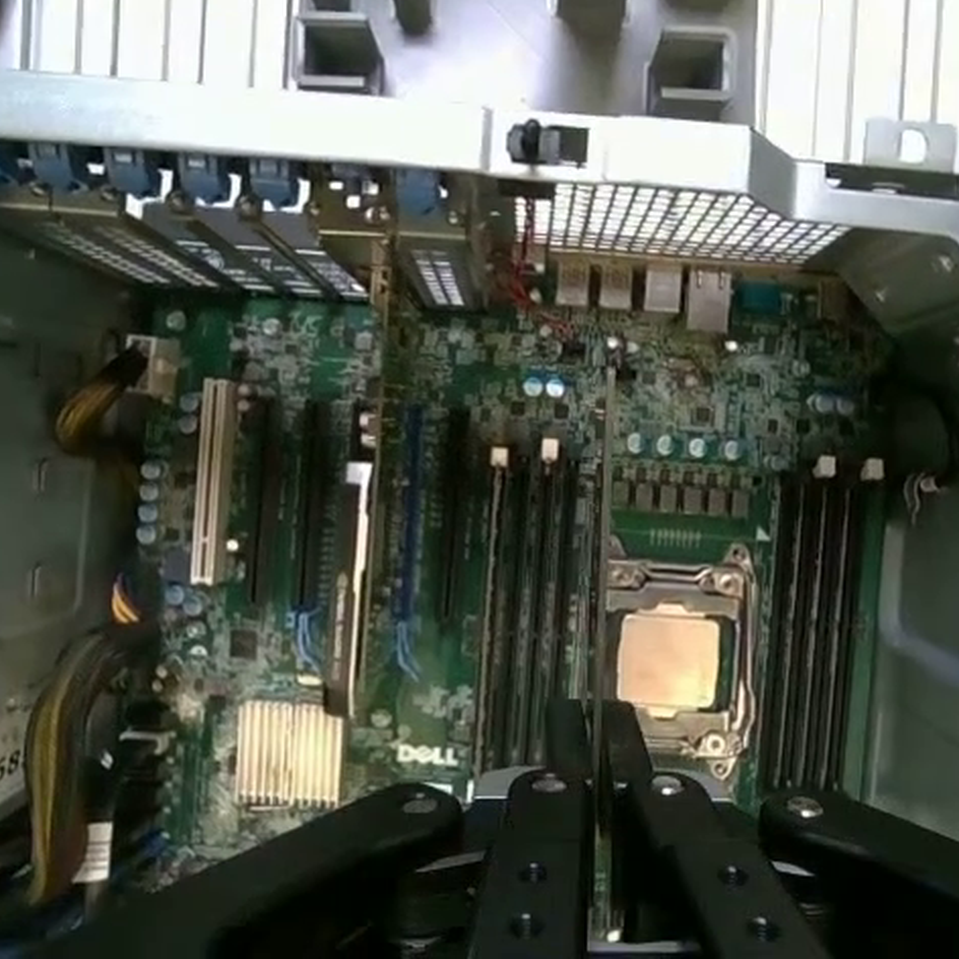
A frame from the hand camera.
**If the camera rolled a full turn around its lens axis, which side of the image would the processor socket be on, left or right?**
right

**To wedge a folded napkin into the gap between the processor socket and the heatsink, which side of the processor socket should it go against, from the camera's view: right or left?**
left

